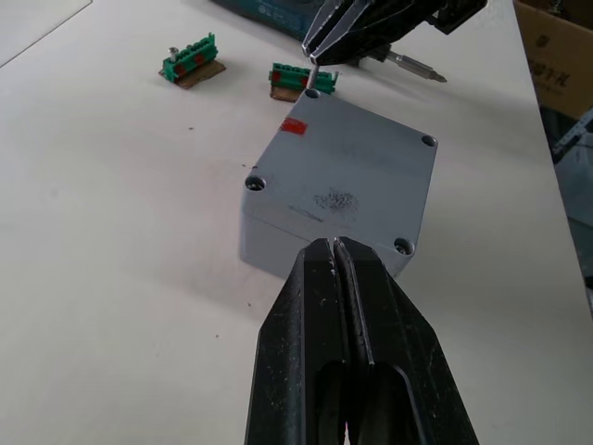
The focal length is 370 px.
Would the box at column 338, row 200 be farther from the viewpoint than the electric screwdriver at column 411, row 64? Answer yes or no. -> no
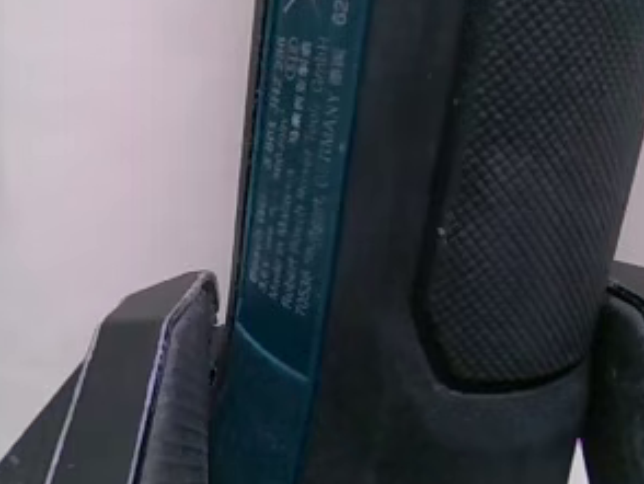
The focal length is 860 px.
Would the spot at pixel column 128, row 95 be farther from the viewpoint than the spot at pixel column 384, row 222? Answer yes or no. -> yes
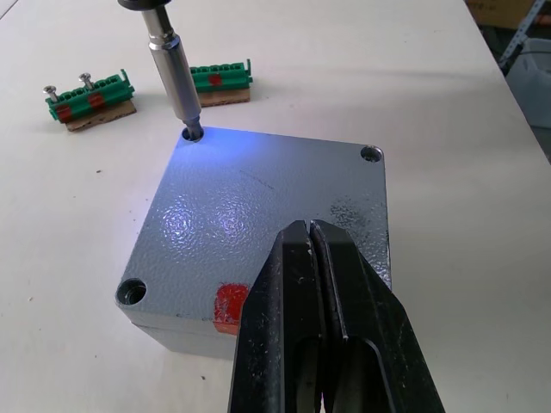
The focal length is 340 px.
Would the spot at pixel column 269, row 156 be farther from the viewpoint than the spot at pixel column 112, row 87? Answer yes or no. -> no
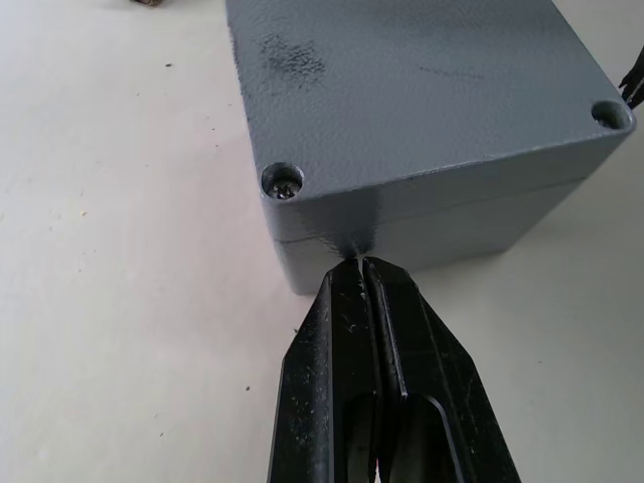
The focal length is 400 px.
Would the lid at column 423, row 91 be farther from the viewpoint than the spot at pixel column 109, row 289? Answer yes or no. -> no
